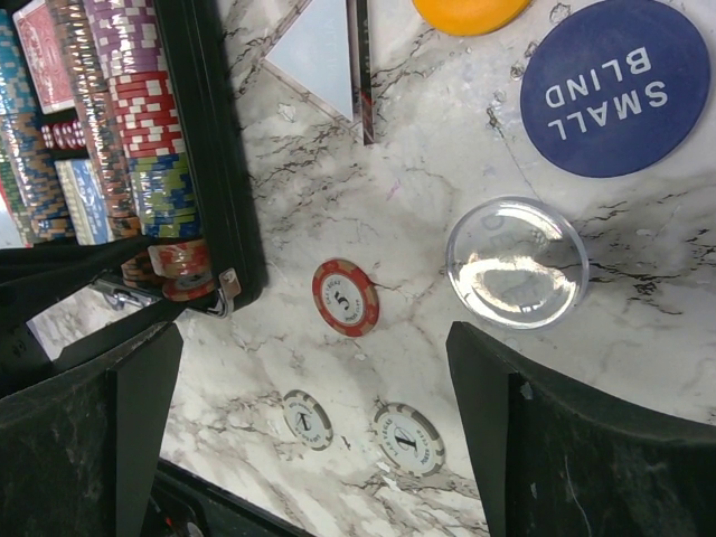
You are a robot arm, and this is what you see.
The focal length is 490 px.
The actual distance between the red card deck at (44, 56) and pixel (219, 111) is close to 169 millimetres.
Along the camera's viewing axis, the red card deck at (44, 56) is 305 millimetres out.
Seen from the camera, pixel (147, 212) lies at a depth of 238 millimetres.
